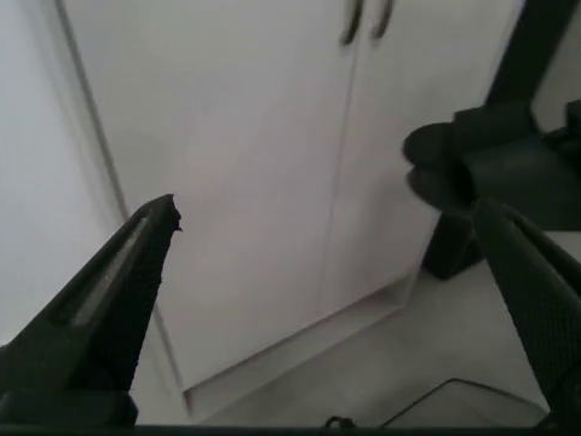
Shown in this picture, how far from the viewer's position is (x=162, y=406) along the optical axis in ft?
1.921

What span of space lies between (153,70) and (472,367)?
68.3cm

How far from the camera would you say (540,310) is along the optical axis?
91 mm

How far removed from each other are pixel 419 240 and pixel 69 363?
571 mm

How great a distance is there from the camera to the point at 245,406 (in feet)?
1.932

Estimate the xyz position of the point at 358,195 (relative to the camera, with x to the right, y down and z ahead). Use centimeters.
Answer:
(7.2, -2.4, 41.8)

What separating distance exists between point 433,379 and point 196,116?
1.946 ft

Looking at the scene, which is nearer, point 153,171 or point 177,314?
point 153,171

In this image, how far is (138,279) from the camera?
0.100 m

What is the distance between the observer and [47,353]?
7.1 centimetres

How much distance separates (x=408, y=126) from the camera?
15.83 inches

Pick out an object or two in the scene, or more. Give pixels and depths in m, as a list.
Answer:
- cabinet [271,158]: 0.326 m
- black slippers [490,162]: 0.214 m

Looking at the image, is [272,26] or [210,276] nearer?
[272,26]

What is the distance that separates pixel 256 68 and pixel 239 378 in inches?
19.03

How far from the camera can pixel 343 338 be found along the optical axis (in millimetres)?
683

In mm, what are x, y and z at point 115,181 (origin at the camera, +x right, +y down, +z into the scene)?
(-115, -24, 258)

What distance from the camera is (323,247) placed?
44.3 centimetres

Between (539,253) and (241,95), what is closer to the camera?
(539,253)
